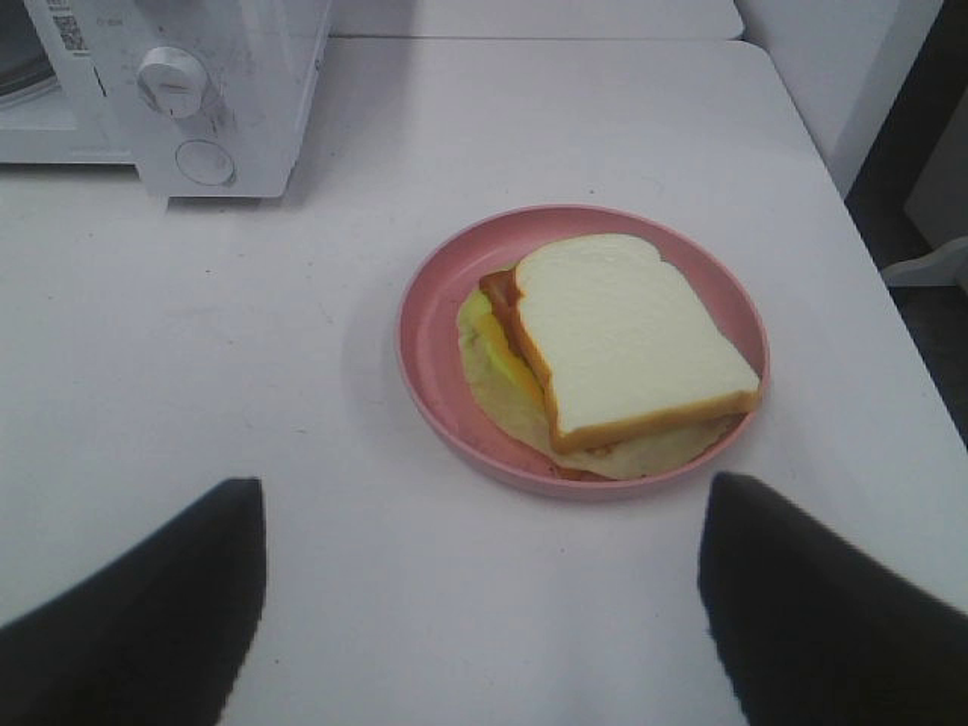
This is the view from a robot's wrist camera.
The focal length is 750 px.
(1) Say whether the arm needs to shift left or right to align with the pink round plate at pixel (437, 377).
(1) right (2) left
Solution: (2)
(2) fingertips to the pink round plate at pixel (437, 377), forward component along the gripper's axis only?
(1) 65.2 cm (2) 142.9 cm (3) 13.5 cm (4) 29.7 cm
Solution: (4)
